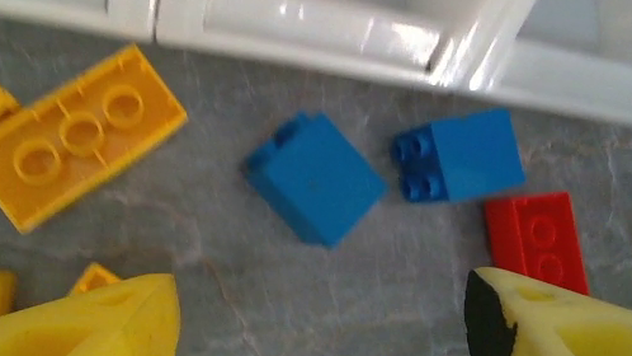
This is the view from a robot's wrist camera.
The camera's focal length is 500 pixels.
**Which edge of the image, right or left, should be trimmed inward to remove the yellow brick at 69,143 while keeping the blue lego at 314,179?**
left

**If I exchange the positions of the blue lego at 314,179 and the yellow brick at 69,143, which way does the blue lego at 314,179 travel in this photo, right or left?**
left

